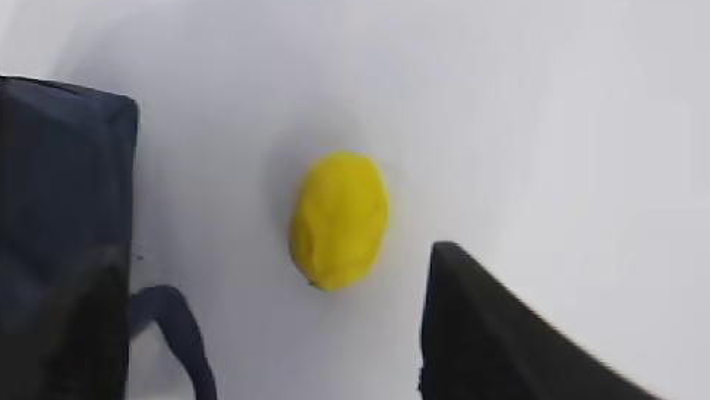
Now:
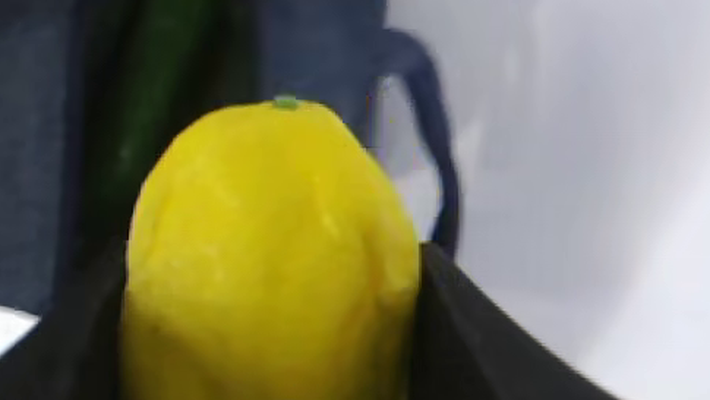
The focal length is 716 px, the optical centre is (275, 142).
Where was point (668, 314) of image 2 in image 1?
out of view
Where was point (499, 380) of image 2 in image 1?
on the gripper
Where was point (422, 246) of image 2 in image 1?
on the gripper
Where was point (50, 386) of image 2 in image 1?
on the gripper
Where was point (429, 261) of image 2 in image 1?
on the gripper
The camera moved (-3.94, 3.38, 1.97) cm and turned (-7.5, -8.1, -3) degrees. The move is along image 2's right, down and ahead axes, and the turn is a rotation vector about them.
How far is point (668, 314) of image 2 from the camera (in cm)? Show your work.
In image 1: out of view, so can't triangulate
Depth ≈ 34.6 cm
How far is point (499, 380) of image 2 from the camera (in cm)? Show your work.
In image 1: it moves with the camera, so can't triangulate
Depth ≈ 7.8 cm
